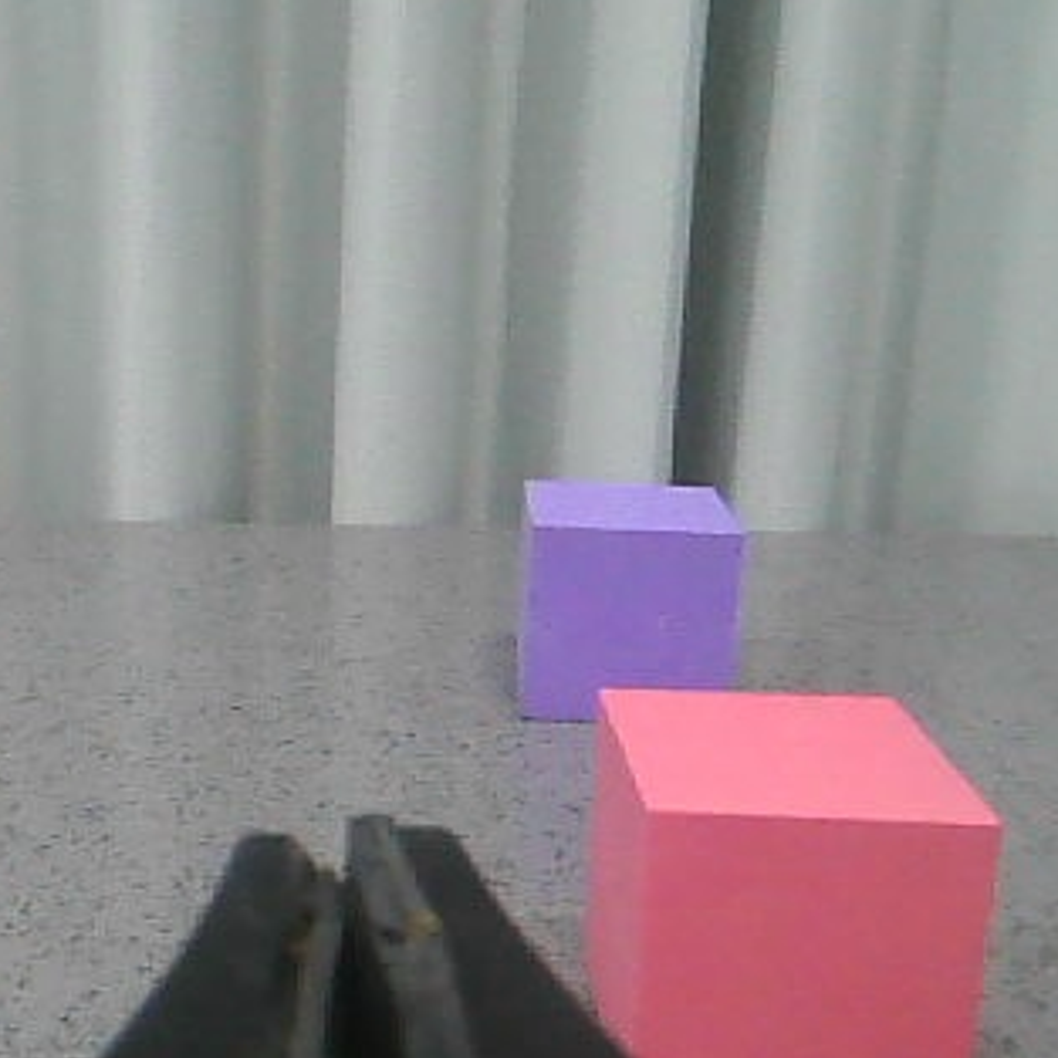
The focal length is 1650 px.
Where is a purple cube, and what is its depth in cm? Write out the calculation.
Location: (630, 562)
Endpoints: (526, 599), (739, 604)
Span in the image = √((739 - 526)² + (604 - 599)²) = 213 px
Actual span ≈ 6.1 cm
Distance from the camera = focal length × actual span / span in the image = 1650 × 6.1 / 213 = 47.3 cm
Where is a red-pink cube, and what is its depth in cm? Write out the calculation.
Location: (789, 843)
Endpoints: (593, 904), (988, 917)
Span in the image = √((988 - 593)² + (917 - 904)²) = 395 px
Actual span ≈ 7.3 cm
Distance from the camera = focal length × actual span / span in the image = 1650 × 7.3 / 395 = 30.5 cm
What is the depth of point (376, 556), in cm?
67.4
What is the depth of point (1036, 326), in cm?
71.9
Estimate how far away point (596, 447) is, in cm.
72.5
